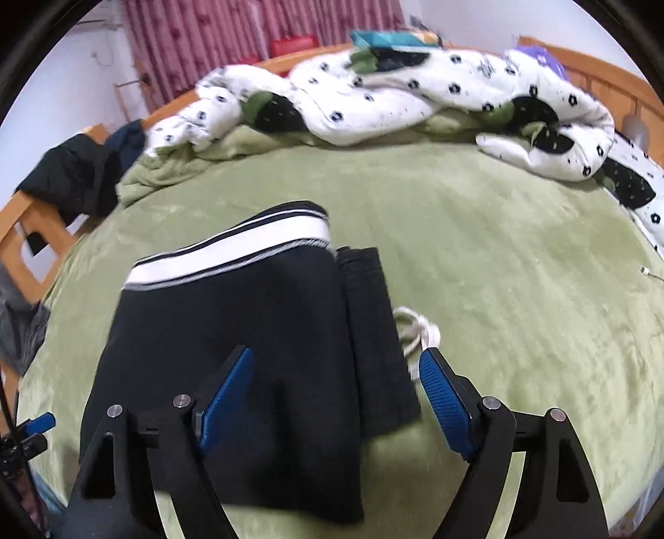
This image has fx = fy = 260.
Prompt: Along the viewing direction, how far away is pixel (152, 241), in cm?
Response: 41.8

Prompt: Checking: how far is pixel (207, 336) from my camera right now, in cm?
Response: 18.2

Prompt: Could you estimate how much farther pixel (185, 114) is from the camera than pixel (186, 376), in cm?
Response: 32.9

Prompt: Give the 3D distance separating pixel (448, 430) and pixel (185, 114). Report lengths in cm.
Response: 80.5

